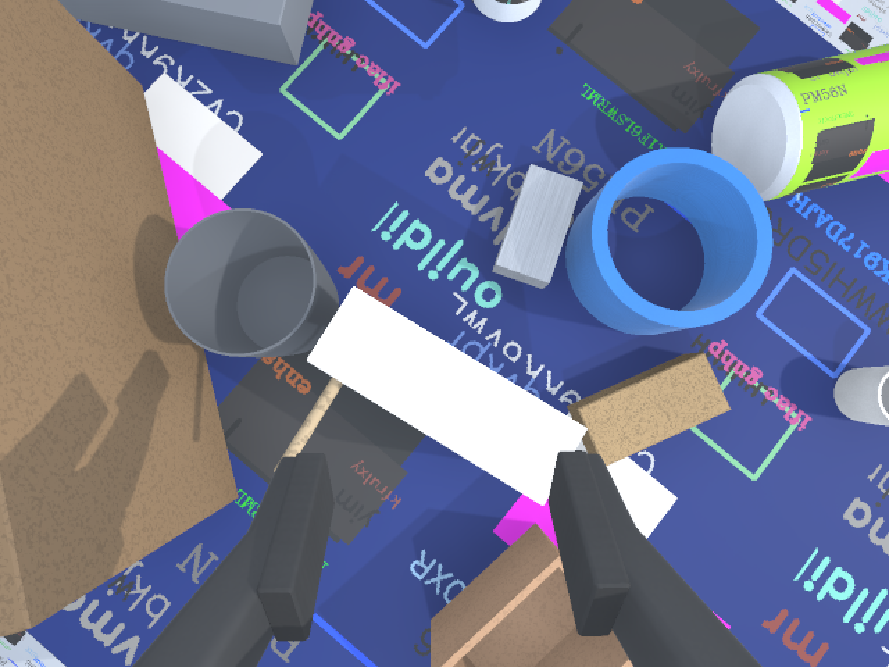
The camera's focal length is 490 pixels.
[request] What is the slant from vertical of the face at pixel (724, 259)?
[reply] 0 deg
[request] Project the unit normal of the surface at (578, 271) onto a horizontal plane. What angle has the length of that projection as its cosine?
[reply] 0 deg
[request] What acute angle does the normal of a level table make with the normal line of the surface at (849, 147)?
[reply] 42 deg
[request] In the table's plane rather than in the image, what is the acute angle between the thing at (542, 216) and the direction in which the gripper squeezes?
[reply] 70 deg
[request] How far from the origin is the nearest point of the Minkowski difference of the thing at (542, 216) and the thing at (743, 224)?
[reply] 0.5 centimeters
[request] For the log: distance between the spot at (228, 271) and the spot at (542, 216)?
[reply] 17.3 centimeters
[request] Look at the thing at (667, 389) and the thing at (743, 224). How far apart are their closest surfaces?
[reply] 1.5 centimeters
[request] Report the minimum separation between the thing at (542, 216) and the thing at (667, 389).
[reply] 6.8 centimeters
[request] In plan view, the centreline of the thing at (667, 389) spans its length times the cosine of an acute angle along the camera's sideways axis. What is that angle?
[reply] 23 deg
